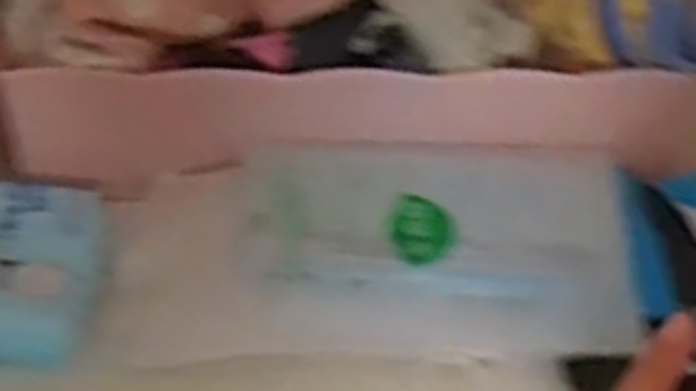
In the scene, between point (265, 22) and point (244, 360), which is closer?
point (244, 360)

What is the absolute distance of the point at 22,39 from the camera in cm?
47.6

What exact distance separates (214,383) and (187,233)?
57mm

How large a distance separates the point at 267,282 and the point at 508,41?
13.1 centimetres

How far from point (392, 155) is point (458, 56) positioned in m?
0.04

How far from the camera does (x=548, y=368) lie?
0.43 m

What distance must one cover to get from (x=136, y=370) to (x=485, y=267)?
12.6 cm

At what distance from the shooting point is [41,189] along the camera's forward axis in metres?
0.48

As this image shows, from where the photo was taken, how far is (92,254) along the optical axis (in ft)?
1.53

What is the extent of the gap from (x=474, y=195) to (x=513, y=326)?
0.173 feet

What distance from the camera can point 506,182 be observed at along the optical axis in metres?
0.46

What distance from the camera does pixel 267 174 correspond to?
1.528 ft

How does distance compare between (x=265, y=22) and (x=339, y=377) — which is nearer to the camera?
(x=339, y=377)

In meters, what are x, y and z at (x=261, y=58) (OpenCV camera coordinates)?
(-0.032, -0.051, 0.471)

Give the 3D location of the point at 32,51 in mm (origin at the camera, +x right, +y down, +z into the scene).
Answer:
(-118, -54, 479)

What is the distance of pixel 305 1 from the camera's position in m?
0.47

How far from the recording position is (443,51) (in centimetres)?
46.9

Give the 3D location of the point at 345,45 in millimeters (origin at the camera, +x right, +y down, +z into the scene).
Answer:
(-1, -57, 483)

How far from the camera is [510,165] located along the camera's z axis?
466mm

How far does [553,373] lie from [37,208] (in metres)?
0.20

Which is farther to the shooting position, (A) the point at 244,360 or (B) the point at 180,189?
(B) the point at 180,189
